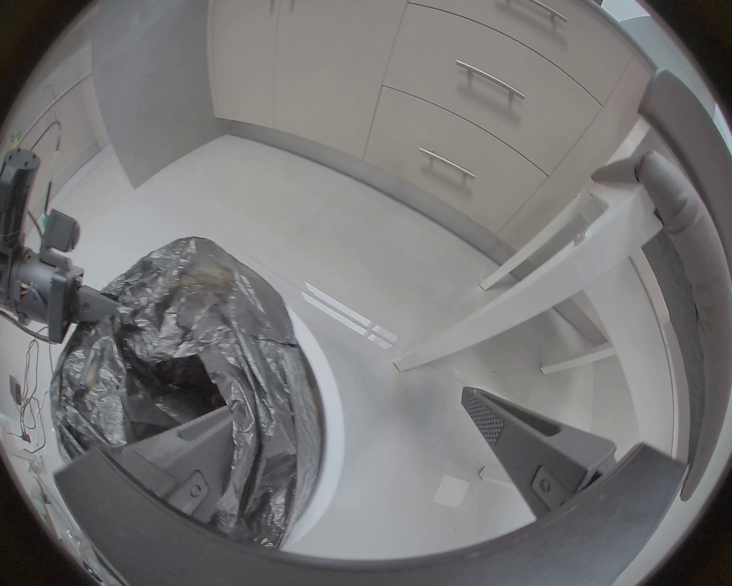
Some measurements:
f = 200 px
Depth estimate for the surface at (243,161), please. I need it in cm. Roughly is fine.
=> 59 centimetres
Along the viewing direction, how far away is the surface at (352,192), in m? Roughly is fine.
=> 0.61 metres
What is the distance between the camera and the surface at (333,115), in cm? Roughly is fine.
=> 45 centimetres
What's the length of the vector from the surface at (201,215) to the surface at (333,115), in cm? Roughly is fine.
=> 48 centimetres
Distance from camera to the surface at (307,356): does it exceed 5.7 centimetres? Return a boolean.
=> True
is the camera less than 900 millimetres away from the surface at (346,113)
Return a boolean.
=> True
